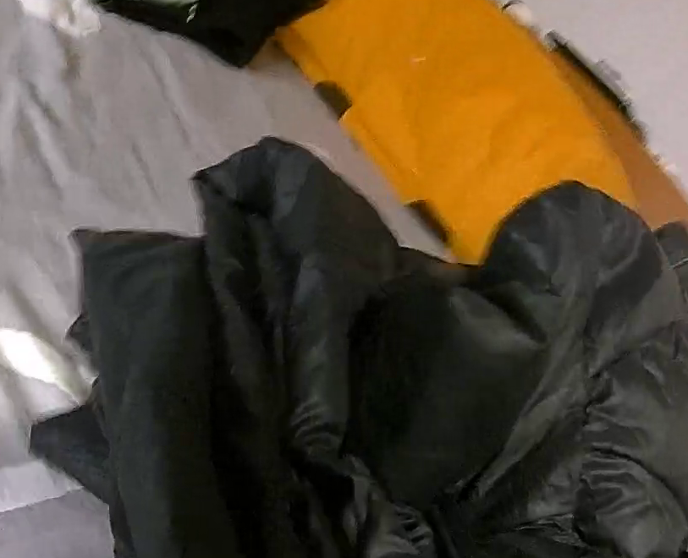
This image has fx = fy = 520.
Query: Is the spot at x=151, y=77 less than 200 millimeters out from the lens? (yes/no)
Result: no
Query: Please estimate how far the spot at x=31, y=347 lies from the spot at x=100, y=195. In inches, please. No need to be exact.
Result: 4
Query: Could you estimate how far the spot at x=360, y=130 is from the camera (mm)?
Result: 556
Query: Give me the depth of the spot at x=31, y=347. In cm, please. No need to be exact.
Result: 15
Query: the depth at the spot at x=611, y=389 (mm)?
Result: 105
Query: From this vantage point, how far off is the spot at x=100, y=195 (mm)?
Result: 224
